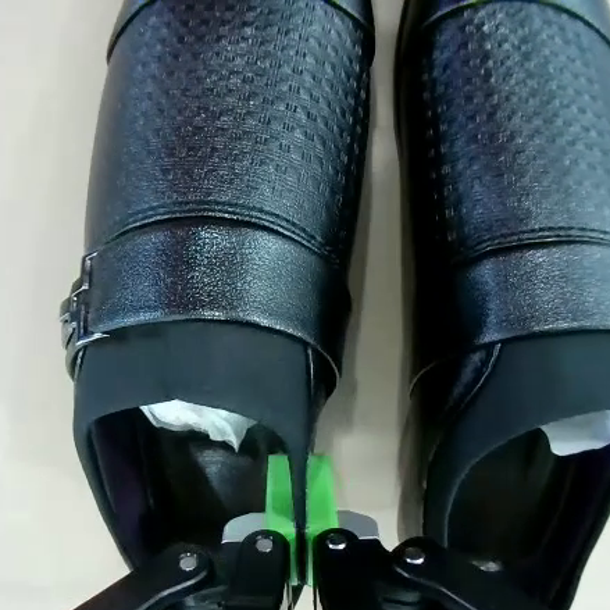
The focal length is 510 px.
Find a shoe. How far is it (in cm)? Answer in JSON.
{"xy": [206, 309], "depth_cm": 10.5}
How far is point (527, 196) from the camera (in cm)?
11.2
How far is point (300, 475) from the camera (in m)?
0.119
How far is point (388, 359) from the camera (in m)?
0.203
